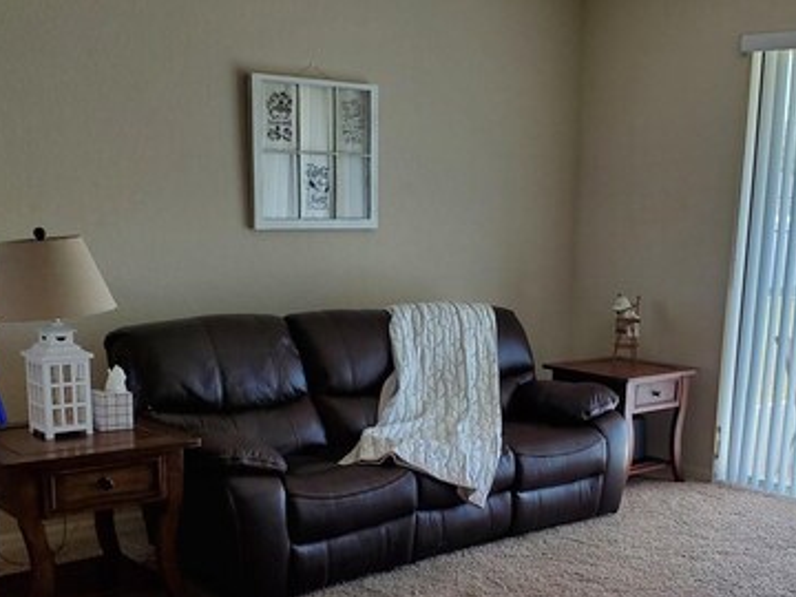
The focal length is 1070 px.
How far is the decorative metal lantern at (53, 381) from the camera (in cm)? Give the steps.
Endpoints: (55, 324), (63, 436)
Physical size ≈ 35.9 cm
Size in the image = sqrt((63 - 55)^2 + (436 - 324)^2) = 112 px
Depth = focal length * physical size / size in the image = 1070 * 35.9 / 112 = 343.0 cm
